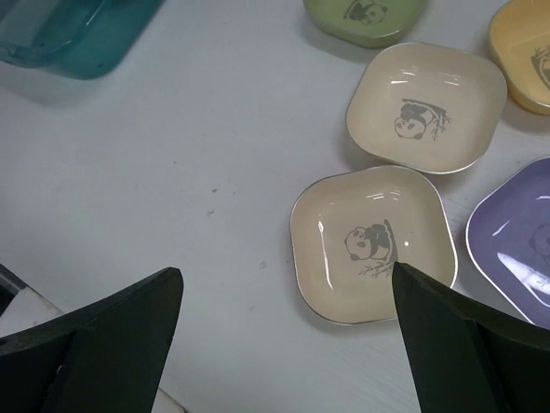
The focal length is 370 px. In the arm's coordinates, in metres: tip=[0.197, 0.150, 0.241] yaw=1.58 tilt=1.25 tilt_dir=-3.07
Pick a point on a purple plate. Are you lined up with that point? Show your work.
Purple plate: pixel (532, 228)
Where the gripper would land, going straight down: (341, 328)
Gap right in the image ≈ 0.183 m
Gap up in the image ≈ 0.083 m
Image right, in the arm's axes = (cos(yaw), sin(yaw)) = (cos(1.58), sin(1.58)) = (-0.009, 1.000)
Image up, in the arm's axes = (-sin(yaw), cos(yaw)) = (-1.000, -0.009)
Move = gap right × image right + gap up × image up = 0.183 × (-0.009, 1.000) + 0.083 × (-1.000, -0.009) = (-0.085, 0.182) m
New position = tip + move = (0.197, 0.150) + (-0.085, 0.182) = (0.112, 0.332) m
Length of the move = √((-0.085)² + 0.182²) = 0.201 m
Lined up (within 0.02 m)? 0.201 ≥ 0.02, so no
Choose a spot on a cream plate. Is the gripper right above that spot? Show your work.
Cream plate: pixel (356, 223)
Where the gripper would land, going straight down: (341, 328)
Gap right in the image ≈ 0.021 m
Gap up in the image ≈ 0.104 m
Image right, in the arm's axes = (cos(yaw), sin(yaw)) = (cos(1.58), sin(1.58)) = (-0.009, 1.000)
Image up, in the arm's axes = (-sin(yaw), cos(yaw)) = (-1.000, -0.009)
Move = gap right × image right + gap up × image up = 0.021 × (-0.009, 1.000) + 0.104 × (-1.000, -0.009) = (-0.104, 0.020) m
New position = tip + move = (0.197, 0.150) + (-0.104, 0.020) = (0.093, 0.170) m
Length of the move = √((-0.104)² + 0.020²) = 0.106 m
Lined up (within 0.02 m)? 0.106 ≥ 0.02, so no
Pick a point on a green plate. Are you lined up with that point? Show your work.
Green plate: pixel (370, 23)
Where the gripper would land, going straight down: (341, 328)
Gap right in the image ≈ 0.056 m
Gap up in the image ≈ 0.360 m
Image right, in the arm's axes = (cos(yaw), sin(yaw)) = (cos(1.58), sin(1.58)) = (-0.009, 1.000)
Image up, in the arm's axes = (-sin(yaw), cos(yaw)) = (-1.000, -0.009)
Move = gap right × image right + gap up × image up = 0.056 × (-0.009, 1.000) + 0.360 × (-1.000, -0.009) = (-0.361, 0.053) m
New position = tip + move = (0.197, 0.150) + (-0.361, 0.053) = (-0.164, 0.203) m
Length of the move = √((-0.361)² + 0.053²) = 0.365 m
Lined up (within 0.02 m)? 0.365 ≥ 0.02, so no
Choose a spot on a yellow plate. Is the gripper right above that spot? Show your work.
Yellow plate: pixel (543, 39)
Where the gripper would land, going straight down: (341, 328)
Gap right in the image ≈ 0.236 m
Gap up in the image ≈ 0.295 m
Image right, in the arm's axes = (cos(yaw), sin(yaw)) = (cos(1.58), sin(1.58)) = (-0.009, 1.000)
Image up, in the arm's axes = (-sin(yaw), cos(yaw)) = (-1.000, -0.009)
Move = gap right × image right + gap up × image up = 0.236 × (-0.009, 1.000) + 0.295 × (-1.000, -0.009) = (-0.297, 0.233) m
New position = tip + move = (0.197, 0.150) + (-0.297, 0.233) = (-0.100, 0.383) m
Length of the move = √((-0.297)² + 0.233²) = 0.377 m
Lined up (within 0.02 m)? 0.377 ≥ 0.02, so no
